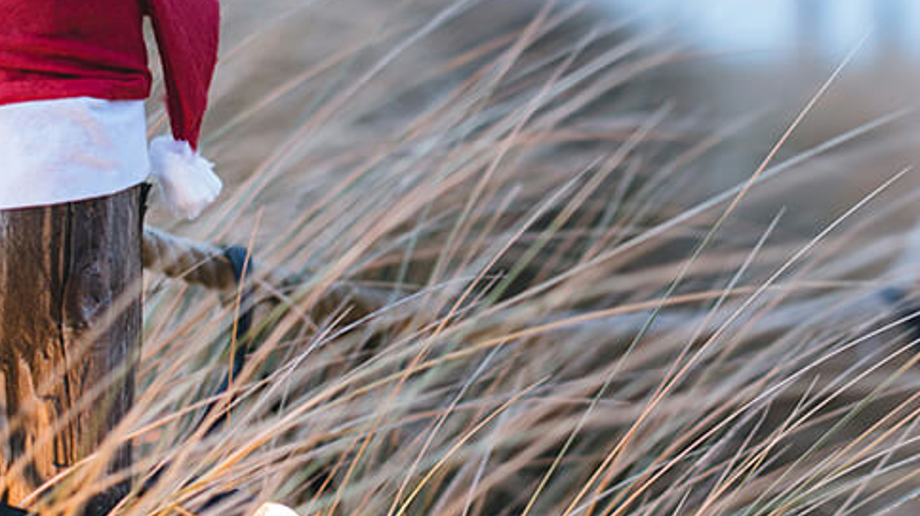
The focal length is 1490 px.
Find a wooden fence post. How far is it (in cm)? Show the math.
Pixel: (48, 337)
Endpoints: (18, 501), (71, 204)
Span in pixels = sqrt((71 - 18)^2 + (501 - 204)^2) = 302 px
Actual span: about 29.9 cm
Depth = focal length * actual span / span in pixels = 1490 * 29.9 / 302 = 147.5 cm
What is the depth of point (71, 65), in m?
1.444
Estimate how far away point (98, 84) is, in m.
1.454
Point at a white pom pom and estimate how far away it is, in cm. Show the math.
Pixel: (183, 176)
Endpoints: (155, 138), (204, 206)
Span in pixels = sqrt((204 - 155)^2 + (206 - 138)^2) = 84 px
Actual span: about 8.9 cm
Depth = focal length * actual span / span in pixels = 1490 * 8.9 / 84 = 157.9 cm
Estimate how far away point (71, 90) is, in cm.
144.1
